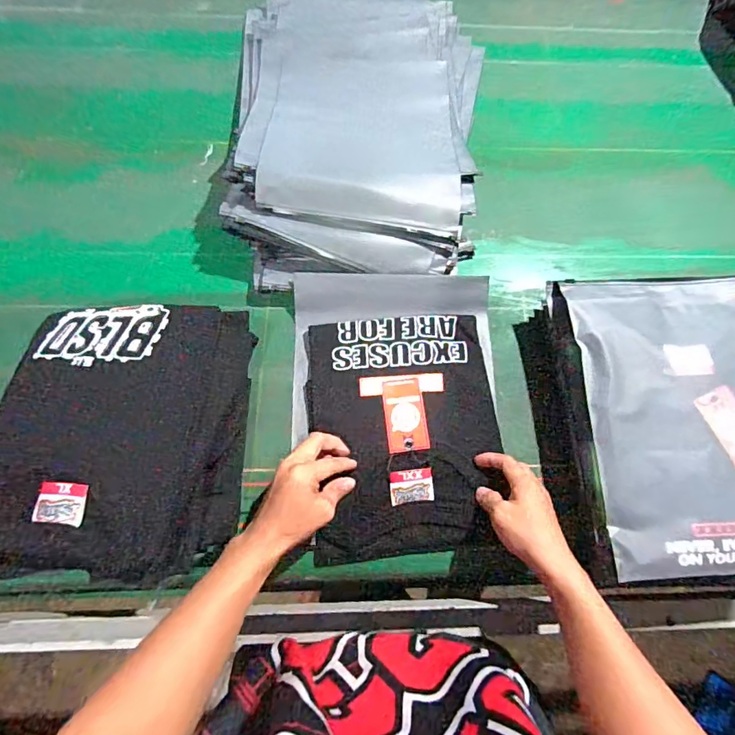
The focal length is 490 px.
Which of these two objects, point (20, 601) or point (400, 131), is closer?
point (20, 601)

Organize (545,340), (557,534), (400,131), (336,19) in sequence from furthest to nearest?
(336,19) → (400,131) → (545,340) → (557,534)

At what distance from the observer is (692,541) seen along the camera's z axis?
484 millimetres

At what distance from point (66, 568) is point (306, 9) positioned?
2.850 feet

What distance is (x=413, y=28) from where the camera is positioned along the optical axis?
79.2 cm

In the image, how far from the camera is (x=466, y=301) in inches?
25.81

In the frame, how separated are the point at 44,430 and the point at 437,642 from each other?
46.4 centimetres

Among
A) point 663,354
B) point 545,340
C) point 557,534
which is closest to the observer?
point 557,534

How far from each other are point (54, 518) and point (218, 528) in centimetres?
15.5

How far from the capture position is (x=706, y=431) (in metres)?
0.513

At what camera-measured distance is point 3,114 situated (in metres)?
0.790

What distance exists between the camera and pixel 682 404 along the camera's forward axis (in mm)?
524

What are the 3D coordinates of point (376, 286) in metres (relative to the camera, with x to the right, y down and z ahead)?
(0.013, -0.106, 0.644)

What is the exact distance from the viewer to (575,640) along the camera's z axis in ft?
1.421

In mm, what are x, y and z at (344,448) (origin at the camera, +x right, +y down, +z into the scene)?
(-25, 94, 579)

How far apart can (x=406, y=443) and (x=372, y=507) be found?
0.084m

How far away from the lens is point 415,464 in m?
0.588

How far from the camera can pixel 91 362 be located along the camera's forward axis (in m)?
0.566

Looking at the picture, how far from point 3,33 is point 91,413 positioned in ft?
2.314

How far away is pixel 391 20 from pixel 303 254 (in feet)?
1.537

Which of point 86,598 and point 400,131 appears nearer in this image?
point 86,598

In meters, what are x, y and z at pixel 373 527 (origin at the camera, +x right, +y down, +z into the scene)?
(0.008, 0.185, 0.572)

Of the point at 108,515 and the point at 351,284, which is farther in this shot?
the point at 351,284
